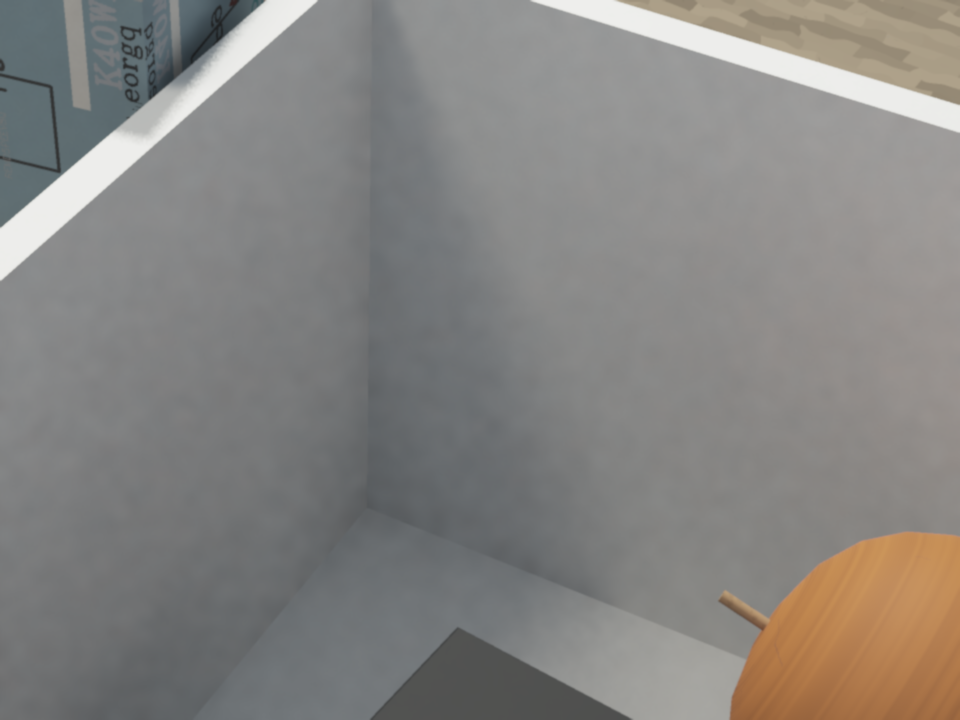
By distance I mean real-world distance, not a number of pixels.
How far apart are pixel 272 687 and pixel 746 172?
17.5 cm

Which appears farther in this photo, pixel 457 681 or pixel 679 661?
pixel 679 661

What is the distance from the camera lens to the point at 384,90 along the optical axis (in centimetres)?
51.4

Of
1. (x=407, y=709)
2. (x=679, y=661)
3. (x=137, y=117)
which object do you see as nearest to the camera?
(x=137, y=117)

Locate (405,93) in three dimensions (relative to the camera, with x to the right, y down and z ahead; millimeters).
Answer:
(-17, -60, 512)

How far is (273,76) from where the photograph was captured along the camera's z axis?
0.470m

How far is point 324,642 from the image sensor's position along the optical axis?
564 mm

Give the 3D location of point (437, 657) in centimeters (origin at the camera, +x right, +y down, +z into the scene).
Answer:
(-0.9, 6.3, 48.6)

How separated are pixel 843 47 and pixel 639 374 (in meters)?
1.624

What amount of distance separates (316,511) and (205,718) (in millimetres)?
60

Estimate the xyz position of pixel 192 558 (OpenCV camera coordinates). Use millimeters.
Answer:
(-65, 45, 513)

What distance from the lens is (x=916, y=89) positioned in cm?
204.8

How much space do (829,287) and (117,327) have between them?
15.1cm

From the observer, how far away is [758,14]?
2.135 m

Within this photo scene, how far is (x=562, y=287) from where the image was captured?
52.3 centimetres

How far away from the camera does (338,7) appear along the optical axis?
19.17 inches

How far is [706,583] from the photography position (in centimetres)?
55.6

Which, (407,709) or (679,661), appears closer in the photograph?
(407,709)

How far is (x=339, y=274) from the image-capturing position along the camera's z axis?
53.4cm

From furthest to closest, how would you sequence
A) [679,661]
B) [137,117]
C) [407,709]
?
[679,661] → [407,709] → [137,117]

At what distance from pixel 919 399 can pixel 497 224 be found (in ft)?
0.339

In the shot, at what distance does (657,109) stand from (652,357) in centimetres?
6.7

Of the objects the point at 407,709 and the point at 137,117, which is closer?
the point at 137,117
